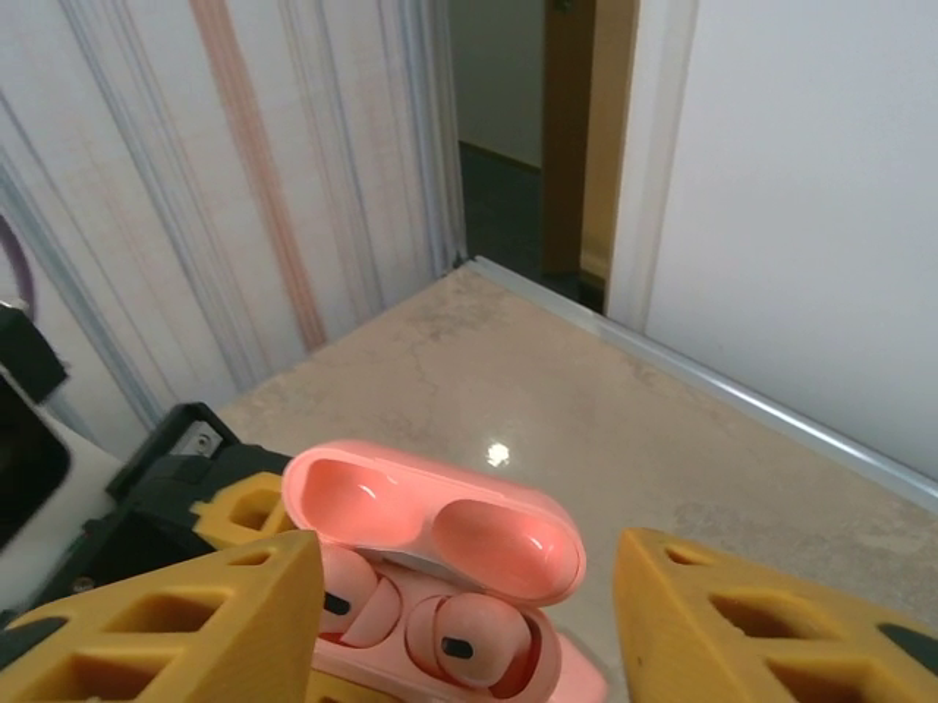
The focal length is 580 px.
Teleop check — nudging the hand 3 centimetres forward, would it still be short of the raised lid at pixel (433, 523)? True or false? false
How far must I translate sideways so my jaws align with the raised lid at pixel (433, 523)? left by 0.7 centimetres
